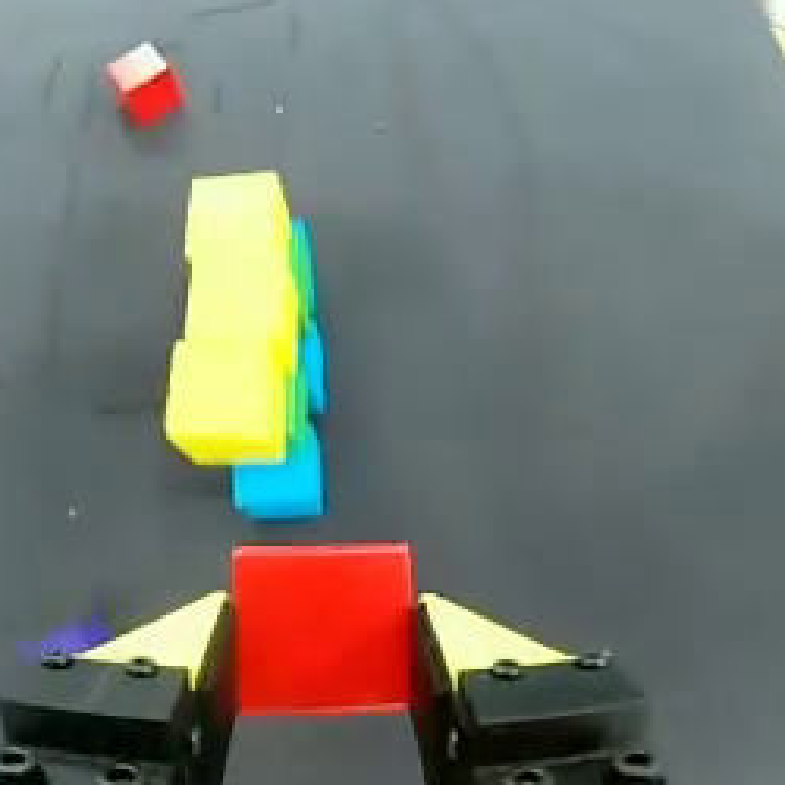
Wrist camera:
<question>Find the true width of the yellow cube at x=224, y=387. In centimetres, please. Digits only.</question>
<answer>3.5</answer>
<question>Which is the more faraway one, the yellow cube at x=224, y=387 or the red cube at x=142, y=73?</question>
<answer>red cube</answer>
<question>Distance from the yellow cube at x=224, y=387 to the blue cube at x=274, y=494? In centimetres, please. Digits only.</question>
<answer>6.4</answer>
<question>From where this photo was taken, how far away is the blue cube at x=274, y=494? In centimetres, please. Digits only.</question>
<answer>24.0</answer>
